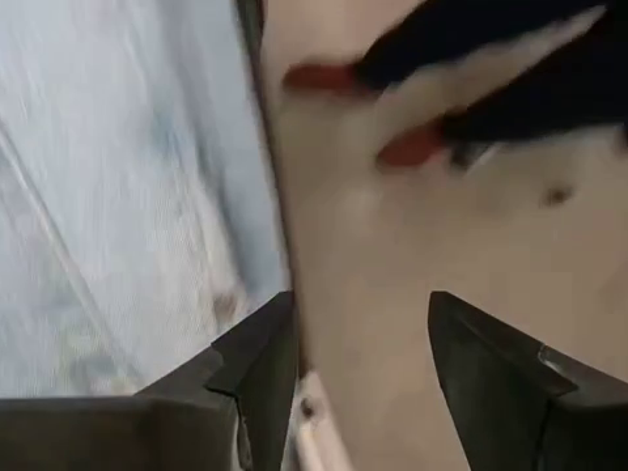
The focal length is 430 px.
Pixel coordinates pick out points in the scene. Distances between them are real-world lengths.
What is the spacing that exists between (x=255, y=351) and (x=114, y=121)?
0.192 m

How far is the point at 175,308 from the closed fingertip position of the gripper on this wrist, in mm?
150

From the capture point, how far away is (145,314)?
0.737ft

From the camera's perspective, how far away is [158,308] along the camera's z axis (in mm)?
227

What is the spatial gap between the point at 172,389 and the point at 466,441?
0.059m

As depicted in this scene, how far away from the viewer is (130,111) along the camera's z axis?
0.733 ft

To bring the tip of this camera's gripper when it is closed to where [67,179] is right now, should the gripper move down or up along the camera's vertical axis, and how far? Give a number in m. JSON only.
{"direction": "up", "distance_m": 0.048}

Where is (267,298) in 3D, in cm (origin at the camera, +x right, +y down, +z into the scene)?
(-2.7, 3.7, 24.7)

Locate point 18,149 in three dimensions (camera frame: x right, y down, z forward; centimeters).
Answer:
(-14.2, -4.1, 20.6)

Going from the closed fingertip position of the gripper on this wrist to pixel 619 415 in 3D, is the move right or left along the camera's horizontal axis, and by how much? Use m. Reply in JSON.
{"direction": "right", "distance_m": 0.020}

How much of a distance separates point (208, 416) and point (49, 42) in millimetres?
233

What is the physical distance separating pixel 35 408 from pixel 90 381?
20.9 cm

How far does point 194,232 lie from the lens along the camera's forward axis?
0.767ft

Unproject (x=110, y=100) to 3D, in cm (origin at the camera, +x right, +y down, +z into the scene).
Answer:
(-10.5, -7.0, 22.0)

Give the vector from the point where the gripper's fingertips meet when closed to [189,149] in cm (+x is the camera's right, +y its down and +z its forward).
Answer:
(-8.1, -6.7, 12.5)

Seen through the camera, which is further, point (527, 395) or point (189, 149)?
point (189, 149)

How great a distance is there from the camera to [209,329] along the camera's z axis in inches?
9.28

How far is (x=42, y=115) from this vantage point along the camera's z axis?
0.688 feet

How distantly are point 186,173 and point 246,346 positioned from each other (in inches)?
6.95

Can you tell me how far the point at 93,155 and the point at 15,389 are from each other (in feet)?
0.393

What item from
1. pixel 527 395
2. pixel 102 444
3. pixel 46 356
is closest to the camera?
pixel 102 444

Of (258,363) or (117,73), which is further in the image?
(117,73)

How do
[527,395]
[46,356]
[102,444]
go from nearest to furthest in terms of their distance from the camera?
[102,444] → [527,395] → [46,356]

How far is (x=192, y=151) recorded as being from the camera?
0.234 meters

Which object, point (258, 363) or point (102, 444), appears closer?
point (102, 444)

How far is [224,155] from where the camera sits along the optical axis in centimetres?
24.0

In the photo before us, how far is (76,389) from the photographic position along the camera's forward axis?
0.212 metres
